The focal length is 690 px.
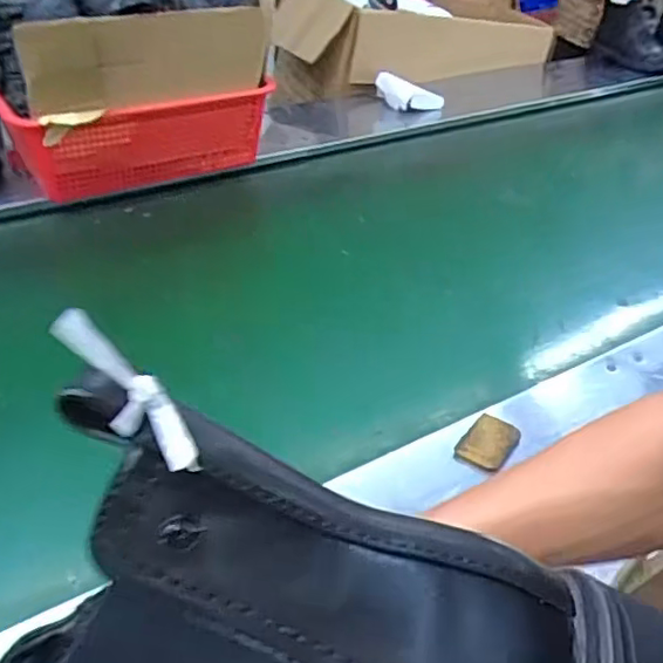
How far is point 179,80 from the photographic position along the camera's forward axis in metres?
1.036

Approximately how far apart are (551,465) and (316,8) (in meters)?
1.366

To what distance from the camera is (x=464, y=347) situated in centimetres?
158.7

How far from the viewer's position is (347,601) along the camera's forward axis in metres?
0.162

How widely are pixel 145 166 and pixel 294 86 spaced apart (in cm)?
60.6

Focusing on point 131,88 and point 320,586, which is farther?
point 131,88

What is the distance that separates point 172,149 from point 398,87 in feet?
1.976

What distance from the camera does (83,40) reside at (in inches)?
36.01

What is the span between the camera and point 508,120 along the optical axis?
1.594m

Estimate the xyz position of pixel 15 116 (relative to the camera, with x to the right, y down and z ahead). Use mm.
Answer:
(-444, -302, 975)

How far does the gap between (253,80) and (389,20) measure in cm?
56.6

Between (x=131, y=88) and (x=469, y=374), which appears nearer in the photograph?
(x=131, y=88)

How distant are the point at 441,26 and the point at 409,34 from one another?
0.098 metres

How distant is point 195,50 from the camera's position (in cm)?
101.5

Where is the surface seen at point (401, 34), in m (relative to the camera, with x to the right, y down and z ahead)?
(0.158, -0.674, 1.575)

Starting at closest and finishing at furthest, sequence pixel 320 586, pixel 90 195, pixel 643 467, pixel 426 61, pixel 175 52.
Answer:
1. pixel 320 586
2. pixel 643 467
3. pixel 175 52
4. pixel 90 195
5. pixel 426 61

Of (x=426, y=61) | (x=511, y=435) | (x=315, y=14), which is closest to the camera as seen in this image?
(x=511, y=435)

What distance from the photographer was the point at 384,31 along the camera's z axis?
1548 mm

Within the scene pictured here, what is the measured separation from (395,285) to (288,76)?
1.830ft

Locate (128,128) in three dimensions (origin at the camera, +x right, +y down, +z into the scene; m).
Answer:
(-0.307, -0.307, 1.048)

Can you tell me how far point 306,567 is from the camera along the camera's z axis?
16.4cm

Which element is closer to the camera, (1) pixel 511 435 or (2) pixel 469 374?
(1) pixel 511 435

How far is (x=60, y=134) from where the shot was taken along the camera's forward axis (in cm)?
100.1
